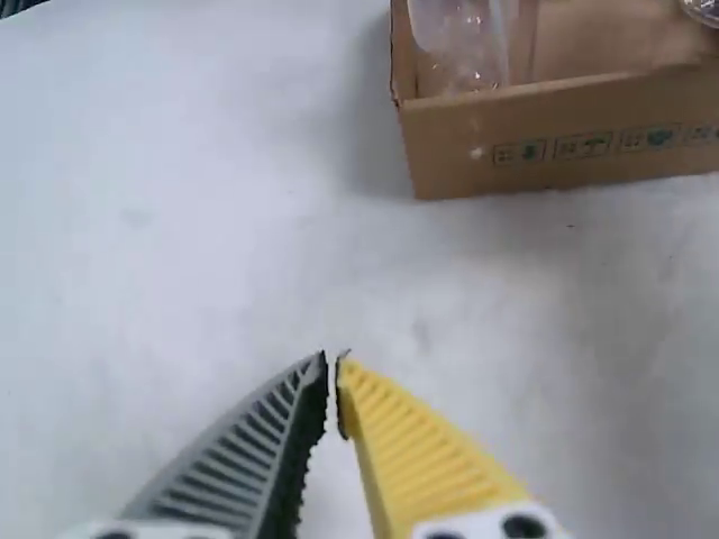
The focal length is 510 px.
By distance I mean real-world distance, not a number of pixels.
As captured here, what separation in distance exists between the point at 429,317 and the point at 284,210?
0.320ft

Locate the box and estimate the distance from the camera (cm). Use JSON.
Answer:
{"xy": [551, 128], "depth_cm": 20.1}

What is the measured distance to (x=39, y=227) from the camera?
29.7cm

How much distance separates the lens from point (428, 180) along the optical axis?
0.233 meters

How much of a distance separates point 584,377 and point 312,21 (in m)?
0.275

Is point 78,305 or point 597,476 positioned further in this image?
point 78,305

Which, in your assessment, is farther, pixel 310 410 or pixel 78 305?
pixel 78 305

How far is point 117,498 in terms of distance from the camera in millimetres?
204

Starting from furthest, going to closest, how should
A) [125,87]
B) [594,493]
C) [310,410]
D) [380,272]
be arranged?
[125,87]
[380,272]
[594,493]
[310,410]

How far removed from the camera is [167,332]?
0.786ft

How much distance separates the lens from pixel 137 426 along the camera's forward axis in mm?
218

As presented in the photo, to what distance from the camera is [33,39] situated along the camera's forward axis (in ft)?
1.338

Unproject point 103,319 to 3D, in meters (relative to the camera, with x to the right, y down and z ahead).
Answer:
(-0.128, 0.023, 0.253)

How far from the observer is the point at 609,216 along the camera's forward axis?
215mm

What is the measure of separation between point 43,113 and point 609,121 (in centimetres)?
35.7

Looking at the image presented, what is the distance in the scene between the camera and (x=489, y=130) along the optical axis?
8.00 inches

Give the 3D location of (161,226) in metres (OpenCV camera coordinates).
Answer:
(-0.108, -0.025, 0.275)

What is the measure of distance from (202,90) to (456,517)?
31.3 centimetres
